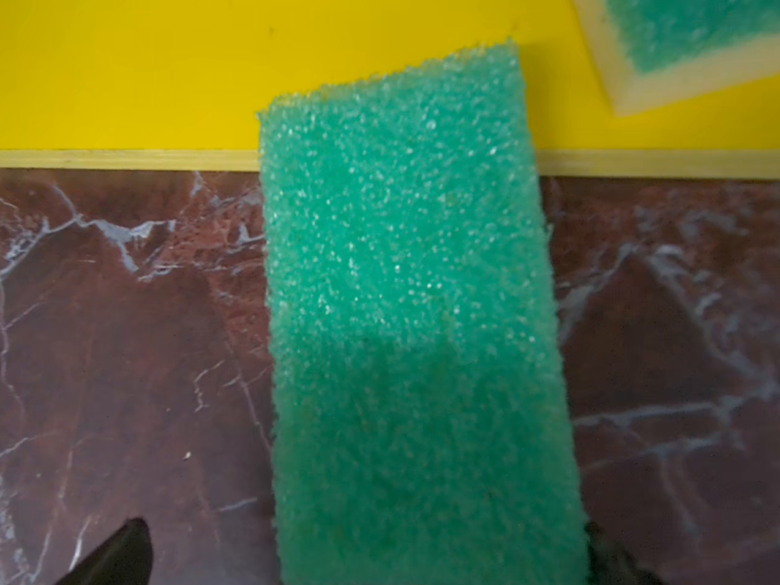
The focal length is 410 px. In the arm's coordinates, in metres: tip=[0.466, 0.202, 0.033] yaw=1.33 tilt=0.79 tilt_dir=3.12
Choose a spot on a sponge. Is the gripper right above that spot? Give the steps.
Sponge: at (440, 364)
Spot straight below the gripper: (373, 522)
Error right in the picture ~ 0.020 m
Error up in the picture ~ 0.035 m
Picture right, in the arm's axes = (cos(yaw), sin(yaw)) = (cos(1.33), sin(1.33)) = (0.238, 0.971)
Picture up, in the arm's axes = (-sin(yaw), cos(yaw)) = (-0.971, 0.238)
Move = error right * picture right + error up * picture up = 0.020 * (0.238, 0.971) + 0.035 * (-0.971, 0.238) = (-0.029, 0.028) m
Goal = tip + move = (0.466, 0.202) + (-0.029, 0.028) = (0.437, 0.230) m
Distance to move = sqrt((-0.029)**2 + 0.028**2) = 0.040 m
Lined up (within 0.02 m)? 0.040 >= 0.02, so no
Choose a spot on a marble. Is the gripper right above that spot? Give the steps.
Marble: at (28, 362)
Spot straight below the gripper: (373, 522)
Error right in the picture ~ -0.130 m
Error up in the picture ~ 0.044 m
Picture right, in the arm's axes = (cos(yaw), sin(yaw)) = (cos(1.33), sin(1.33)) = (0.238, 0.971)
Picture up, in the arm's axes = (-sin(yaw), cos(yaw)) = (-0.971, 0.238)
Move = error right * picture right + error up * picture up = -0.130 * (0.238, 0.971) + 0.044 * (-0.971, 0.238) = (-0.074, -0.116) m
Goal = tip + move = (0.466, 0.202) + (-0.074, -0.116) = (0.392, 0.086) m
Distance to move = sqrt((-0.074)**2 + (-0.116)**2) = 0.138 m
Lined up (within 0.02 m)? 0.138 >= 0.02, so no
